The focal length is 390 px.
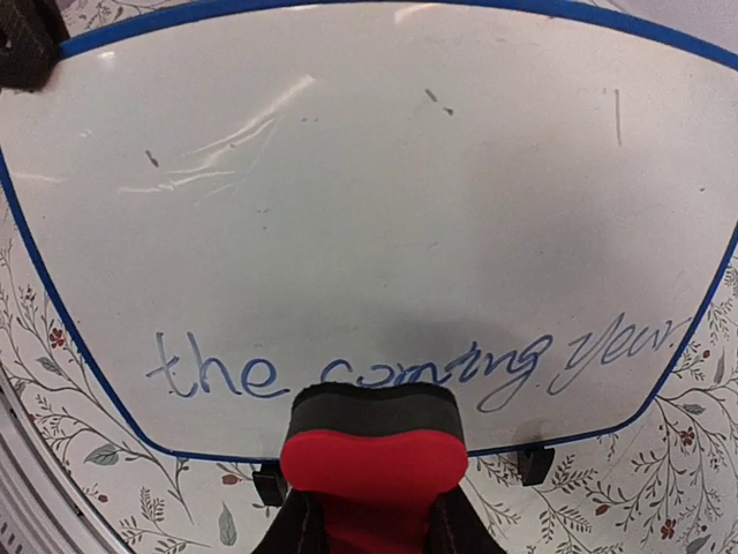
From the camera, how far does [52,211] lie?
0.108m

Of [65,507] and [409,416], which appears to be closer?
[409,416]

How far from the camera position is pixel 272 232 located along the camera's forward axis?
0.119 metres

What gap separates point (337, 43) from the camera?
8.8 centimetres

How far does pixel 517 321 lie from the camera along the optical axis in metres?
0.144

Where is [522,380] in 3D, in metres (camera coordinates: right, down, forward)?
(0.069, 0.048, 0.165)

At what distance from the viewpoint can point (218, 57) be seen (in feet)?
0.287

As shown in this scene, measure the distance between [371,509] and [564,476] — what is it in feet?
0.664

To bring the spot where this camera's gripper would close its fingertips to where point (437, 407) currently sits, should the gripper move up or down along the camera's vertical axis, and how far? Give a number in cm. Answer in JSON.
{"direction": "up", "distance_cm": 2.5}

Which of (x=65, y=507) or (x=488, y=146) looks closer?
(x=488, y=146)

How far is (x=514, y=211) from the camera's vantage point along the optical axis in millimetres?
117

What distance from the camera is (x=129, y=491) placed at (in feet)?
0.660

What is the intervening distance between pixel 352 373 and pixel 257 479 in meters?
0.090

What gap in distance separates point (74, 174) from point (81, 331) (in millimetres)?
75

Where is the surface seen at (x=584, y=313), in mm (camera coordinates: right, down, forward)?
(87, 16, 144)

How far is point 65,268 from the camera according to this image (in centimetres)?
12.1

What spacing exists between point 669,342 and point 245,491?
25.4 centimetres

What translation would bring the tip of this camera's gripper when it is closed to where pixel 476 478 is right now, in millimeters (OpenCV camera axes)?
(63, 72, 120)

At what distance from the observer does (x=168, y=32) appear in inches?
3.22

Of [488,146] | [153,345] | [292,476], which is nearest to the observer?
[292,476]

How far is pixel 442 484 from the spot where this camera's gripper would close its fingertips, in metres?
0.026

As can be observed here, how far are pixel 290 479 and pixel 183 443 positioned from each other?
0.507ft

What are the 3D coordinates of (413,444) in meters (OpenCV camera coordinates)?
(0.008, 0.032, 0.070)

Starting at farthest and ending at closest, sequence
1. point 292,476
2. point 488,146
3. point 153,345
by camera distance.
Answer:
point 153,345 → point 488,146 → point 292,476

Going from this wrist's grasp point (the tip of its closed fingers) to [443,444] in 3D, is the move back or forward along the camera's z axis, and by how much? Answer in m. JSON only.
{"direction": "back", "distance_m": 0.024}

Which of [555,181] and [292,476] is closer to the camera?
[292,476]

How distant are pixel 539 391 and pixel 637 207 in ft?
0.321
